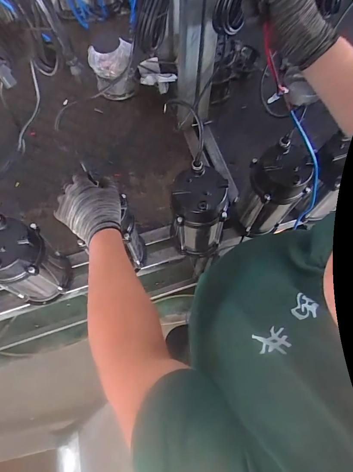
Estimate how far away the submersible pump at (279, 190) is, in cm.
74.0
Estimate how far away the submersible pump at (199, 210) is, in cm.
73.7
